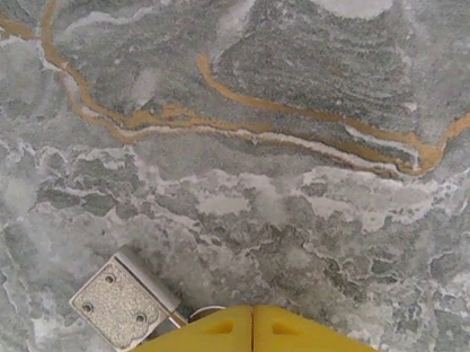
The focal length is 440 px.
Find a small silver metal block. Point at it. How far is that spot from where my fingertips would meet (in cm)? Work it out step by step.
Where the fingertips would meet: at (250, 333), depth ≈ 9.3 cm
Small silver metal block: at (121, 301), depth ≈ 9.9 cm
Forward = object depth − fingertip depth = 9.9 − 9.3 = 0.6 cm
Right of the fingertips ≈ -2.9 cm
Down from the fingertips ≈ -0.5 cm
Total distance = √(forward² + right² + down²) = √(0.6² + (-2.9)² + (-0.5)²) = 3.0 cm
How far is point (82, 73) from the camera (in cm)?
9.3
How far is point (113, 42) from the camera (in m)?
0.091
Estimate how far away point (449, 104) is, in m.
0.083
